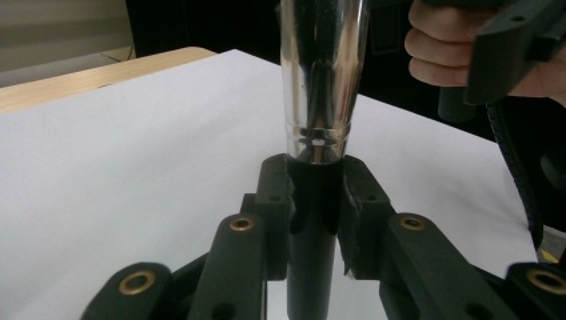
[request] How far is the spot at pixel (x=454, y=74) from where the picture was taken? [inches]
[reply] 7.2 in.
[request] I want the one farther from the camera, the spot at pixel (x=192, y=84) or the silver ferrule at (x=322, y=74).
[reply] The spot at pixel (x=192, y=84).
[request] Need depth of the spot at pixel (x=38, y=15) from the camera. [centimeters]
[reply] 116.6 cm.
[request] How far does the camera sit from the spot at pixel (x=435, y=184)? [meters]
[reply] 0.322 m.
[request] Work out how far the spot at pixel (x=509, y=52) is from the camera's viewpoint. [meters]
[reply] 0.078 m.
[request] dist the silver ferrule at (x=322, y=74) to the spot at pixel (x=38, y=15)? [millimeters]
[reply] 1594 mm.
